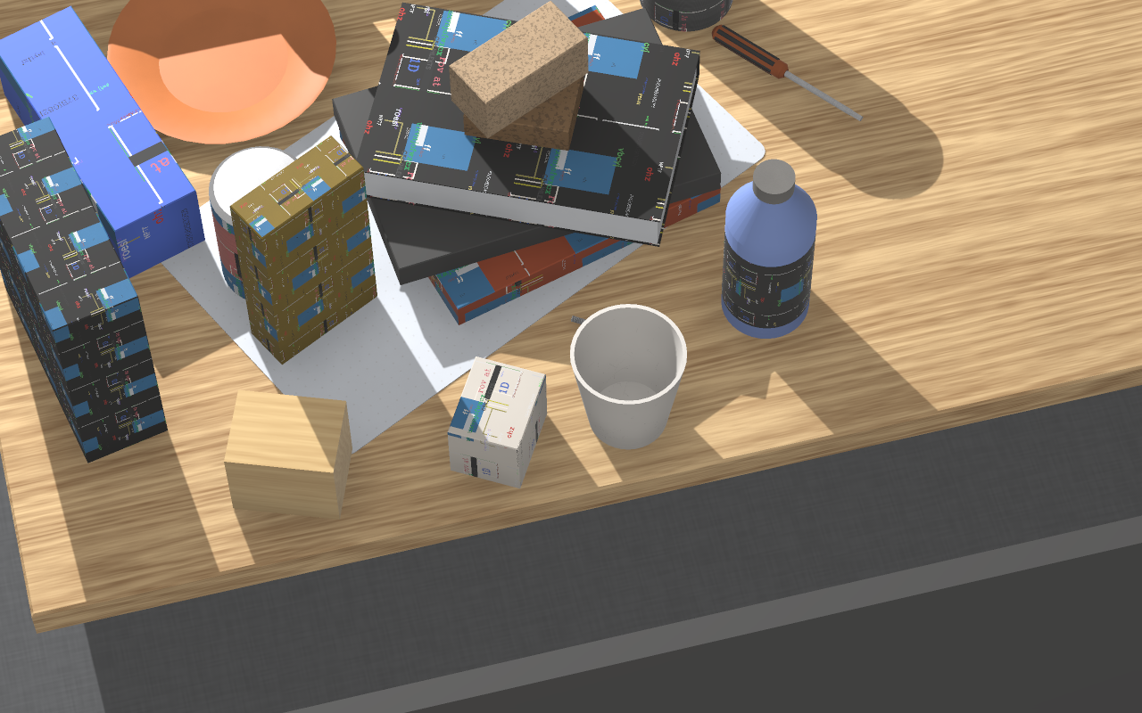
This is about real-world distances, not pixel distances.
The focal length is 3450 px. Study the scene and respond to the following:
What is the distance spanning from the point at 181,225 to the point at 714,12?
45.3cm

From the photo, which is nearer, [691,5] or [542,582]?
[691,5]

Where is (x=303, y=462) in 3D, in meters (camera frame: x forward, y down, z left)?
(2.436, 0.075, 0.189)

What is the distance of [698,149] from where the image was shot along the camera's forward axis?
2598mm

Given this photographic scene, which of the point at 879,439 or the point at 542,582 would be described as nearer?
the point at 879,439

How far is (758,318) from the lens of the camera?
254.4 centimetres

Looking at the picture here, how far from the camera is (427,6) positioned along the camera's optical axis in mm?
2627

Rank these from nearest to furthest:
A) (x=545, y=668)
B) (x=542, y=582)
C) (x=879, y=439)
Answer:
(x=545, y=668)
(x=879, y=439)
(x=542, y=582)

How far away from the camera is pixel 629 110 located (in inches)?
101.37

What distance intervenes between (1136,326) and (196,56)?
2.482ft

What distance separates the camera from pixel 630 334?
250.3cm

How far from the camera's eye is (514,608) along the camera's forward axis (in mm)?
3226

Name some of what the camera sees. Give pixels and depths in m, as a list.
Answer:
- cup (628,372): 2.537 m
- plate (222,63): 2.696 m

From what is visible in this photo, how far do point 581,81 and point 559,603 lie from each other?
79.5 centimetres

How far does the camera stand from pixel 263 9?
272.0cm

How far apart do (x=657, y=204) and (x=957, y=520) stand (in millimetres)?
841

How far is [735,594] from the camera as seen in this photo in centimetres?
323.1

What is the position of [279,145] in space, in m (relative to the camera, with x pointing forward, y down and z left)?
(2.661, -0.163, 0.225)
